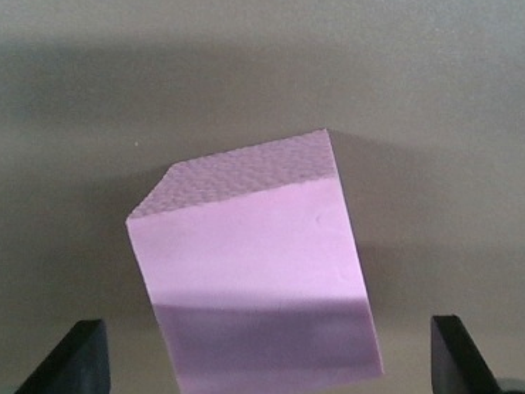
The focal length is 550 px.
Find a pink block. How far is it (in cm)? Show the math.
Location: (241, 237)
Edge pixels: (151, 299), (356, 251)
Apparent size = √((356 − 151)² + (299 − 251)²) = 211 px
True size ≈ 5.6 cm
Depth = focal length × true size ÷ apparent size = 550 × 5.6 ÷ 211 = 14.6 cm
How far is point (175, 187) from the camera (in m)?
0.170
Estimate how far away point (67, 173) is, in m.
0.206
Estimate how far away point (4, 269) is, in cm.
21.3
